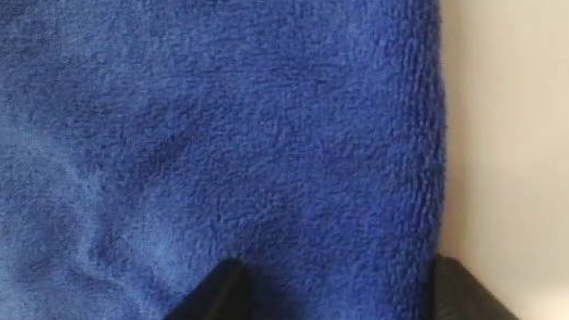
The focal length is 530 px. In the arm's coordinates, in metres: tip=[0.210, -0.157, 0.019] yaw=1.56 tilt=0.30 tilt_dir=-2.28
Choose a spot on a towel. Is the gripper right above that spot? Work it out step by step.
Towel: at (204, 114)
Spot straight below the gripper: (338, 297)
Gap right in the picture ≈ -0.032 m
Gap up in the picture ≈ 0.040 m
Picture right, in the arm's axes = (cos(yaw), sin(yaw)) = (cos(1.56), sin(1.56)) = (0.011, 1.000)
Picture up, in the arm's axes = (-sin(yaw), cos(yaw)) = (-1.000, 0.011)
Move = gap right * picture right + gap up * picture up = -0.032 * (0.011, 1.000) + 0.040 * (-1.000, 0.011) = (-0.040, -0.032) m
Goal = tip + move = (0.210, -0.157) + (-0.040, -0.032) = (0.170, -0.189) m
Length of the move = sqrt((-0.040)^2 + (-0.032)^2) = 0.051 m
Lined up (within 0.02 m)? 0.051 >= 0.02, so no
